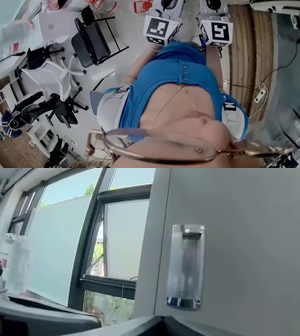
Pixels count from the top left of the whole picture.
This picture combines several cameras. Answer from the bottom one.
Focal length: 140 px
How much is the width of the chrome recessed handle located at 185,267, in inches?
1.6 inches

The chrome recessed handle located at 185,267 — how long is it, in inches?
4.2 inches

depth of the chrome recessed handle located at 185,267
Answer in inches.
6.6 inches

Now find how far the chrome recessed handle located at 185,267 is from the tall grey locker located at 255,225. Answer in inches.
4.3 inches

What distance separates the tall grey locker located at 255,225 from the camera, in inches?
6.2 inches

